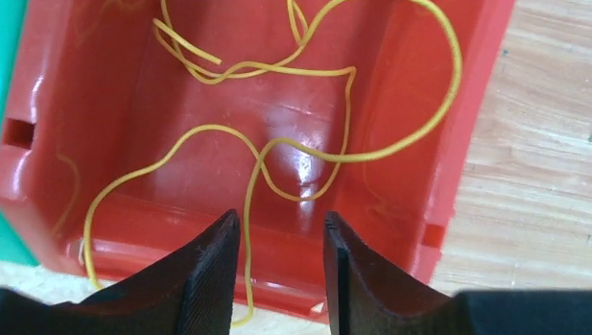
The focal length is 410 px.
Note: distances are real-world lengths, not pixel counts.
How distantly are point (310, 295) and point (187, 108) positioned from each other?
0.093 meters

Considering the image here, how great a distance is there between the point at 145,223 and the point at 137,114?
49 mm

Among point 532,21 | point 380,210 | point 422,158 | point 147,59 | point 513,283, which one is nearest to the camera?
point 422,158

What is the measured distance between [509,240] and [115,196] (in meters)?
0.192

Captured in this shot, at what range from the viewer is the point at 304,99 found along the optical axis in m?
0.185

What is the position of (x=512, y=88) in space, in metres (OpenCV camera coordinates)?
(0.106, -0.039, 0.200)

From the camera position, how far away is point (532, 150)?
0.679 ft

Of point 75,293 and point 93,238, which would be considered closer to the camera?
point 93,238

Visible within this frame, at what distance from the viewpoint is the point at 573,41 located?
0.660 ft

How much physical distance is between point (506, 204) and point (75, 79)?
0.652 feet

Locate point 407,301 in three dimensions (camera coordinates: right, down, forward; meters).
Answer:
(0.020, 0.024, 0.072)

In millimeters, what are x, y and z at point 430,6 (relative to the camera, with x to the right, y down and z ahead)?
(46, -55, 141)

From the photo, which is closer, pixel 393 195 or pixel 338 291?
pixel 338 291

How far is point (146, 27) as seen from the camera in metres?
0.163

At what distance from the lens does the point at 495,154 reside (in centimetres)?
20.4

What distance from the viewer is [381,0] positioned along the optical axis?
18.2cm

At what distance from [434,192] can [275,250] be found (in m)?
0.077

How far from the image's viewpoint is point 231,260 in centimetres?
13.1

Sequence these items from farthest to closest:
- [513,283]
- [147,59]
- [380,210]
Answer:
[513,283] > [147,59] > [380,210]

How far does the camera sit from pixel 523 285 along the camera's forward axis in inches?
8.59

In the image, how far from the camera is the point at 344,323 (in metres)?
0.091

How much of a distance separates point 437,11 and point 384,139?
47 mm

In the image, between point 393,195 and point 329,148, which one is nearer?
point 393,195
